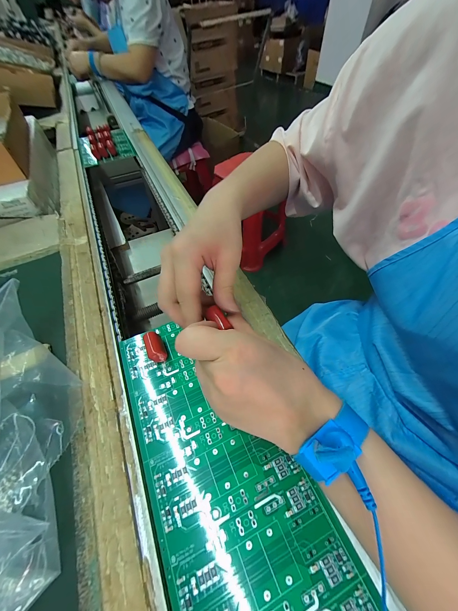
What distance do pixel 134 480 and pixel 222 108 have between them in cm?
214.5

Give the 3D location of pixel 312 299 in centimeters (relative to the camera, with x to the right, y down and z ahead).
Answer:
(43.2, -3.2, 120.7)

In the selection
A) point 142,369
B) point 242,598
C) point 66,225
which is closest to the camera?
point 242,598

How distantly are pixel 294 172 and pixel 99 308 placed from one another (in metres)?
0.309

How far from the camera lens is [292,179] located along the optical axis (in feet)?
1.056

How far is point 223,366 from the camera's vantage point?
5.81 inches

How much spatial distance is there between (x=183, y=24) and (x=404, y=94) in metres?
1.638

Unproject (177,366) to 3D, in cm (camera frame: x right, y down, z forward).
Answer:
(-5.5, 6.4, 24.5)

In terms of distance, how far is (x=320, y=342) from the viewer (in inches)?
14.87

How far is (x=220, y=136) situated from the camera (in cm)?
127.8

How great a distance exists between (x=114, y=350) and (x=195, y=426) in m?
0.119

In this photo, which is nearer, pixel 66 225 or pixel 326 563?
pixel 326 563

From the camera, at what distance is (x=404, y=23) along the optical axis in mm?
177

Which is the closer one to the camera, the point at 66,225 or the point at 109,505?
the point at 109,505

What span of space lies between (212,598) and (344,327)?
353 mm

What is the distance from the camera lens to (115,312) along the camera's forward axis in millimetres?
293

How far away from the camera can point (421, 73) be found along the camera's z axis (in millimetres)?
172

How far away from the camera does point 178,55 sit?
897 millimetres

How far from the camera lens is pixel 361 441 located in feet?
0.470

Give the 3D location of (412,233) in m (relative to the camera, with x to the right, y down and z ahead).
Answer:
(0.171, -0.068, 0.217)

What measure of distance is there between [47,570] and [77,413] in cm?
9.8

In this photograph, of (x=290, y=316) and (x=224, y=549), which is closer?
(x=224, y=549)

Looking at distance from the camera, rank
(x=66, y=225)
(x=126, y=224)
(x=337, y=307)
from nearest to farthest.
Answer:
(x=66, y=225)
(x=337, y=307)
(x=126, y=224)
